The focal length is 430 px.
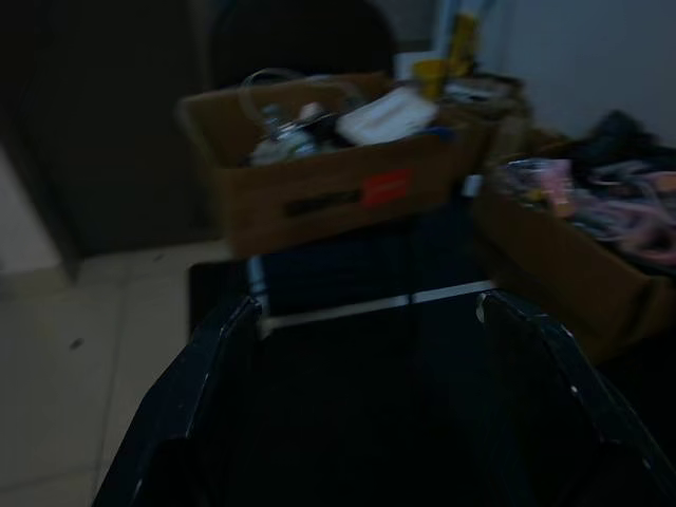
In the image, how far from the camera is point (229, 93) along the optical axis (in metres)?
0.868

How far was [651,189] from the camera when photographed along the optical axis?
955mm

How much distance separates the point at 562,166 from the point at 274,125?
71.6cm

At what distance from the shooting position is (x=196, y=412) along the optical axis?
2.70 inches

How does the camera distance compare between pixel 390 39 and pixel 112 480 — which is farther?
pixel 390 39

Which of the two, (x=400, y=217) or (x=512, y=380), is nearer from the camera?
(x=512, y=380)

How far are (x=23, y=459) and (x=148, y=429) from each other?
113.3 centimetres

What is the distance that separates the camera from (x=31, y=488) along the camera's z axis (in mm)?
866

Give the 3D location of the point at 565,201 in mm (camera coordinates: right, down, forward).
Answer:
(507, -117, 979)

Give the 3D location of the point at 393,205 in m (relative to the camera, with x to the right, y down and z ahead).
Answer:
(0.097, -0.090, 0.830)

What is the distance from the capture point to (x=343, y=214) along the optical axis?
78.7cm

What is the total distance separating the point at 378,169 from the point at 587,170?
2.216ft

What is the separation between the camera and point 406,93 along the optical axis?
86.0 centimetres

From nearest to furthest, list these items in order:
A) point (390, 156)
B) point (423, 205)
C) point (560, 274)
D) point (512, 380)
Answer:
point (512, 380) → point (390, 156) → point (423, 205) → point (560, 274)

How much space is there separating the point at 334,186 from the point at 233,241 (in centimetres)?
19.1

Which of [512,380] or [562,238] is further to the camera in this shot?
[562,238]

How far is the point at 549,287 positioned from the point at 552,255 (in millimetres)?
90

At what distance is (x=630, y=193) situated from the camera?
3.252 feet

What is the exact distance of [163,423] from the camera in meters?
0.066

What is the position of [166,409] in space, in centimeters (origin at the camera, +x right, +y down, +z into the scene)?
(-2.8, 2.5, 6.9)

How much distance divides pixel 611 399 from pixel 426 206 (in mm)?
824

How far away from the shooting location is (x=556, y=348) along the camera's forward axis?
3.14 inches

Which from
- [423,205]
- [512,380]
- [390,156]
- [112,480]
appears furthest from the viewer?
[423,205]
